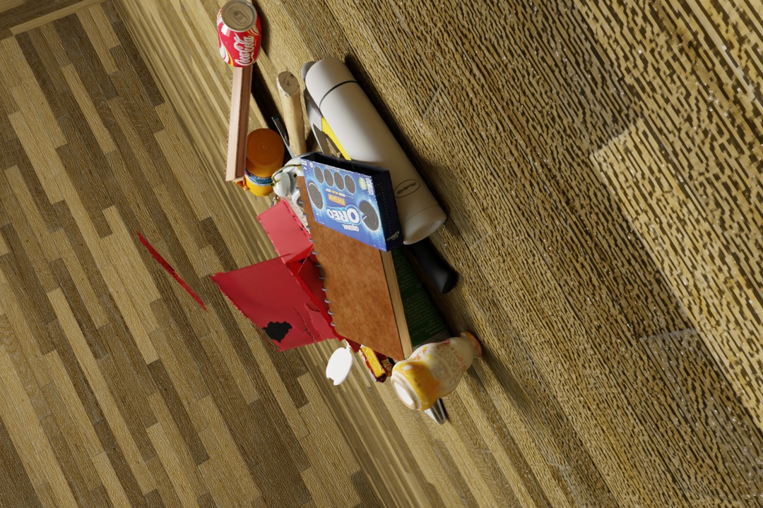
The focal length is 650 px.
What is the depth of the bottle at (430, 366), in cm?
75.1
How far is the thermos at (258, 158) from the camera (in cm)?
129.7
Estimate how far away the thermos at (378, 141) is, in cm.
69.4
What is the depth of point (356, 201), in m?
0.677
